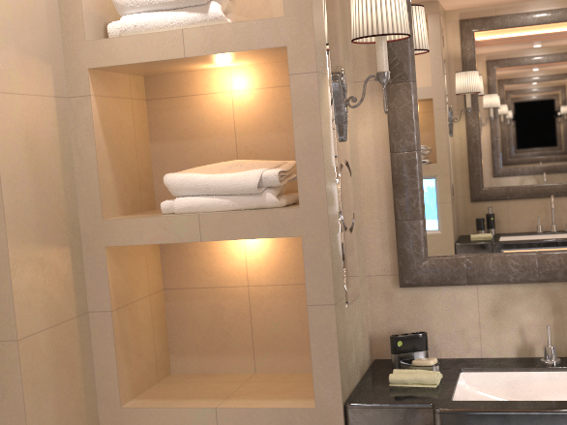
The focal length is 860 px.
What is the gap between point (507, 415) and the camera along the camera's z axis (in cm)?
222

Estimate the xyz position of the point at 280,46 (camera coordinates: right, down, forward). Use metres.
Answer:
(-0.01, -0.45, 2.35)

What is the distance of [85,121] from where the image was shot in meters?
2.53

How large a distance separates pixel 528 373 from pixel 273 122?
112 cm

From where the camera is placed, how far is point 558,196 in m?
2.64

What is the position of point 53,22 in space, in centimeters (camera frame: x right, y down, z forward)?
(-66, -55, 250)

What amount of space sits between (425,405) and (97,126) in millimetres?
1238

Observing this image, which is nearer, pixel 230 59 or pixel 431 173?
pixel 230 59

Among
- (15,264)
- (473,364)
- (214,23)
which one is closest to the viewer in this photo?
(15,264)

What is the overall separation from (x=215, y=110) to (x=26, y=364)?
3.35ft

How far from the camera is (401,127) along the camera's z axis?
108 inches

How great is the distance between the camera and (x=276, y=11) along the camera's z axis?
2.73 meters

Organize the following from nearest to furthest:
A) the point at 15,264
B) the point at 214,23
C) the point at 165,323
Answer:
the point at 15,264 → the point at 214,23 → the point at 165,323

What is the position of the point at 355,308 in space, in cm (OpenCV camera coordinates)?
(22, 29, 263)

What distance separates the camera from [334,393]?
2394mm

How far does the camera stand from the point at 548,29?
2603 mm

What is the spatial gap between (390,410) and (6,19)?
4.82 feet

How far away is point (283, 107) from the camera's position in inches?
108

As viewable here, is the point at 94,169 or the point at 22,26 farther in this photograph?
the point at 94,169

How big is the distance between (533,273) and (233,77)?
114 centimetres

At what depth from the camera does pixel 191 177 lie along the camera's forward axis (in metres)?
2.52

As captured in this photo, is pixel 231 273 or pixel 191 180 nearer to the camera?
pixel 191 180

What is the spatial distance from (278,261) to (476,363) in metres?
0.71
